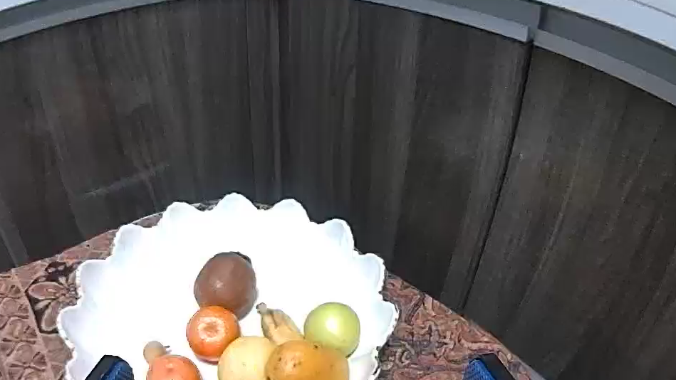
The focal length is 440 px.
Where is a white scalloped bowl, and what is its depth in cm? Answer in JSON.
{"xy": [134, 298], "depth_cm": 40.9}
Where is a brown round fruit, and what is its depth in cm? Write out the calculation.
Pixel: (226, 282)
Opposite edges: (200, 273), (256, 291)
Apparent size = √((256 − 200)² + (291 − 273)²) = 59 px
Actual size ≈ 5.4 cm
Depth = focal length × actual size ÷ apparent size = 440 × 5.4 ÷ 59 = 40.3 cm
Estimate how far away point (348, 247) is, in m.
0.417
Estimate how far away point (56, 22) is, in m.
0.412
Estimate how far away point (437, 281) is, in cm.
49.1
